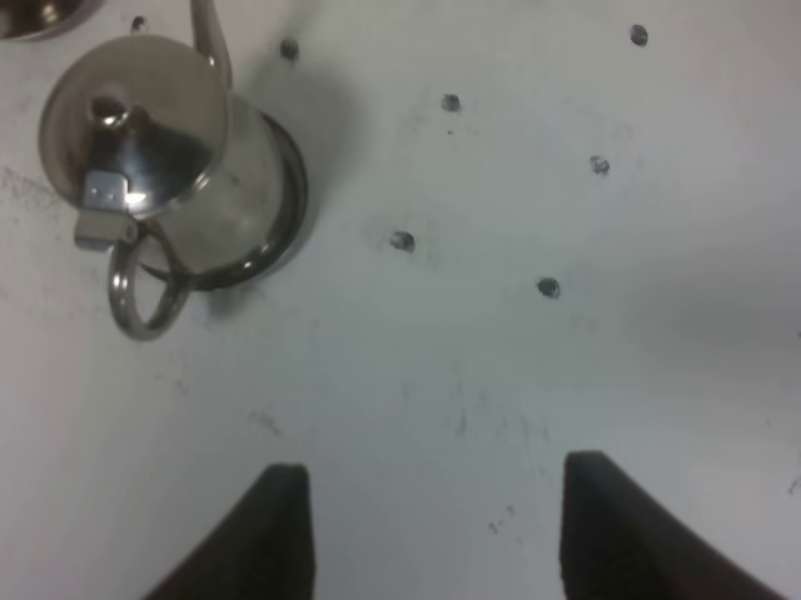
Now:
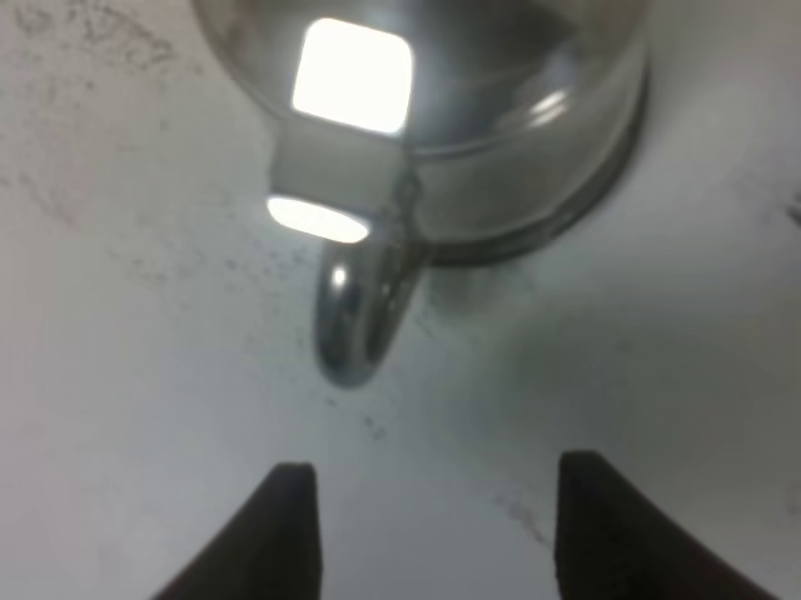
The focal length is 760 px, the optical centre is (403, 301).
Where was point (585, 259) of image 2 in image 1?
[289, 279]
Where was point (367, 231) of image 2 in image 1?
[113, 248]
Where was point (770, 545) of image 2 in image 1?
[395, 416]
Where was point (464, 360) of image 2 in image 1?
[230, 342]
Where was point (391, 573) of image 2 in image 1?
[197, 466]
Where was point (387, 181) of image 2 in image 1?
[120, 228]
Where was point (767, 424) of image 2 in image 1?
[387, 352]
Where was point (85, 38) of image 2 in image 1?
[13, 196]
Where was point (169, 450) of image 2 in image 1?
[68, 417]
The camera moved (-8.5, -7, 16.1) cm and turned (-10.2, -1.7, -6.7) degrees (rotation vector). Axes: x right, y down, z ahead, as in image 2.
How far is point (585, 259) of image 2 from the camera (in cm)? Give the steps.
Match in image 1: (289, 279)
Lens distortion: small
Without the rotation = (289, 279) rotated by (10.2, 1.7, 6.7) degrees = (321, 130)
Shift in x = 321 - 585 = -264 px
Pixels from centre = 321 - 403 = -82 px
Depth = (focal length · move right - pixels from centre · move ahead) / shift = (760 · (-8.5) - (-82) · 16.1) / (-264) = (-6460 - (-1320.2)) / (-264) = -5139.8 / (-264) = 19.5 cm
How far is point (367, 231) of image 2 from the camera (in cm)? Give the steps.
Match in image 1: (113, 248)
Lens distortion: small
Without the rotation = (113, 248) rotated by (10.2, 1.7, 6.7) degrees = (146, 77)
Shift in x = 146 - 367 = -221 px
Pixels from centre = 146 - 403 = -257 px
Depth = (focal length · move right - pixels from centre · move ahead) / shift = (760 · (-8.5) - (-257) · 16.1) / (-221) = (-6460 - (-4137.7)) / (-221) = -2322.3 / (-221) = 10.5 cm
